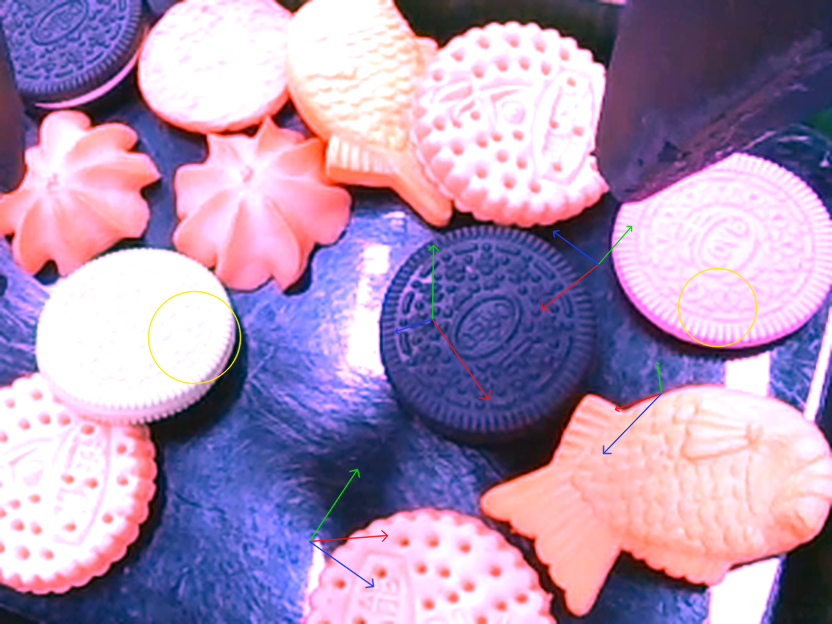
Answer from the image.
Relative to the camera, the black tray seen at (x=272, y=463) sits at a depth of 21.6 cm.
